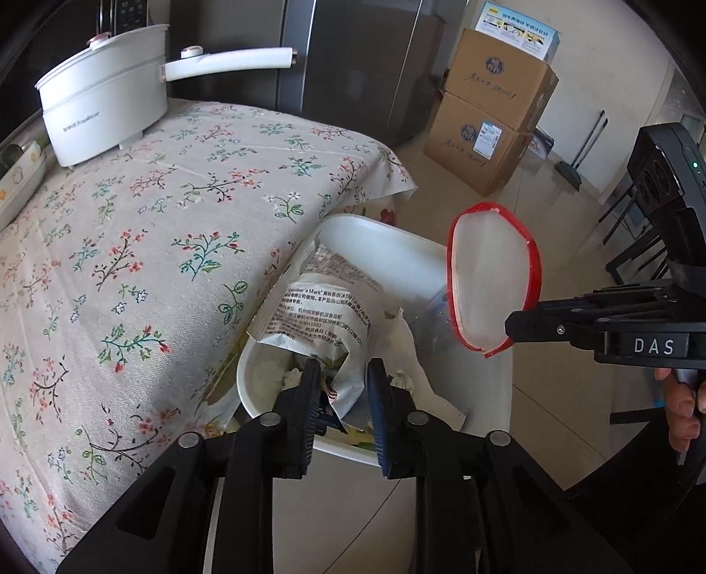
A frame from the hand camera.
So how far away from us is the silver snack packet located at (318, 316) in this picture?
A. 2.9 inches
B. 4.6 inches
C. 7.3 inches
B

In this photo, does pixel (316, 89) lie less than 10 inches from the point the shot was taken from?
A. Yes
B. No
B

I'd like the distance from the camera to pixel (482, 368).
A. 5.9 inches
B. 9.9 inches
B

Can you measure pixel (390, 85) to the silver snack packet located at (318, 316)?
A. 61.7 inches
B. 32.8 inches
B

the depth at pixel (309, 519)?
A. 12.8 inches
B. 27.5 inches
A

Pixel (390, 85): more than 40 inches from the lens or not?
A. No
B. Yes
A

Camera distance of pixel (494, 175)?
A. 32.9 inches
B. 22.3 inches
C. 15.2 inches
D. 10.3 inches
A

